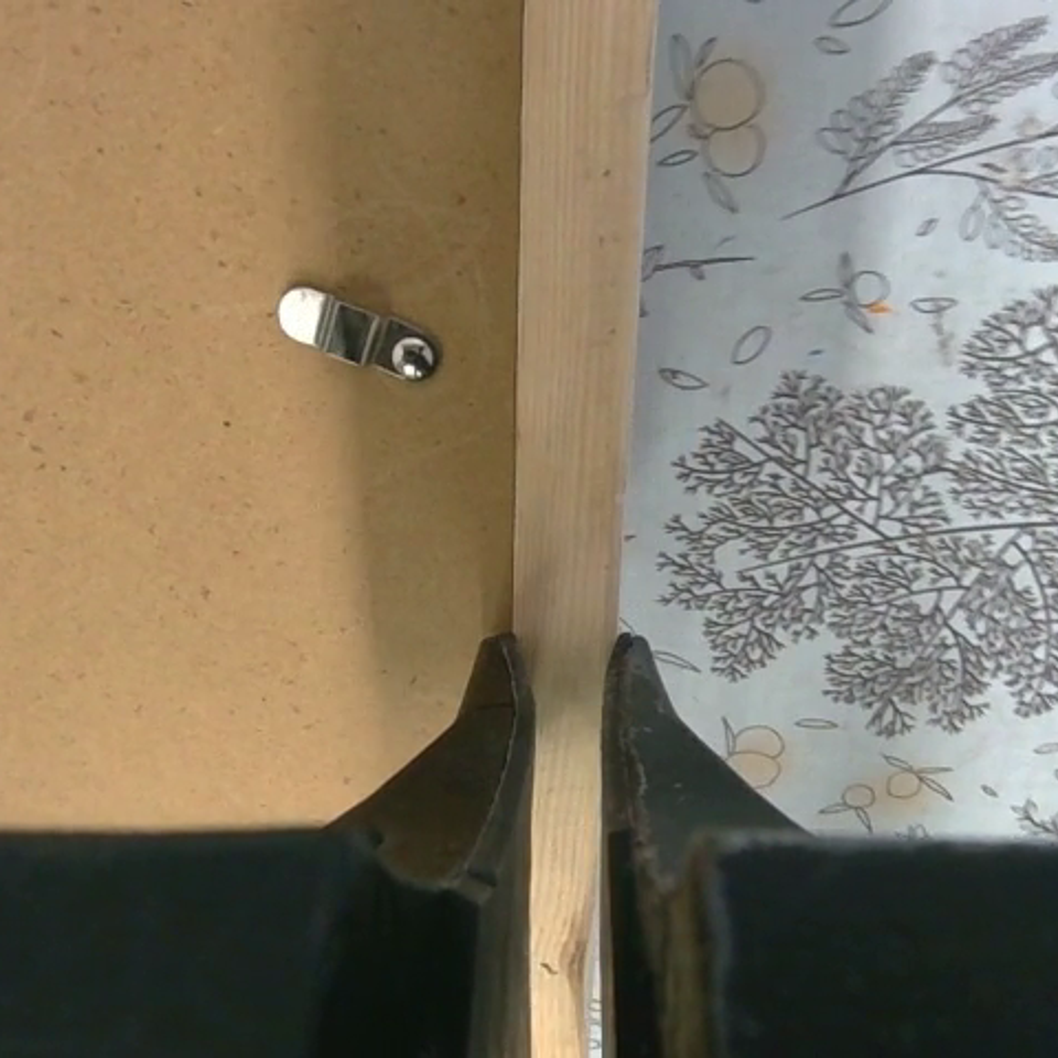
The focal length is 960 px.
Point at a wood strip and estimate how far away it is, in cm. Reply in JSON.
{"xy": [576, 45], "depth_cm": 12.8}
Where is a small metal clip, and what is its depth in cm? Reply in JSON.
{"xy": [329, 325], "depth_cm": 14.8}
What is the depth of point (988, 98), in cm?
13.9
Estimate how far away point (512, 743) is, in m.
0.099
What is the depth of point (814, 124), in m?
0.141
